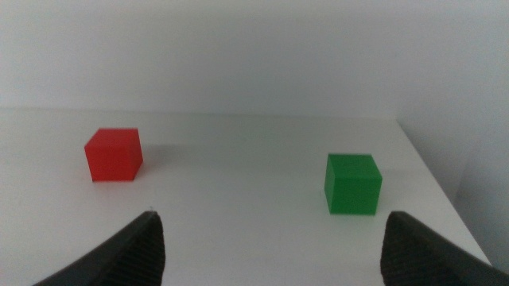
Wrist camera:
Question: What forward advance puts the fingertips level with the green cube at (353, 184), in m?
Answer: About 0.239 meters.

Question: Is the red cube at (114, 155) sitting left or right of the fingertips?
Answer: Left.

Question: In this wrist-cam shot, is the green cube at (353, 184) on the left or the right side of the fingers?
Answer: Right.

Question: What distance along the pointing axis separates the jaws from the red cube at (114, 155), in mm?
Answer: About 300 millimeters.

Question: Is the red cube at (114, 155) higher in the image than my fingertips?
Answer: Yes.

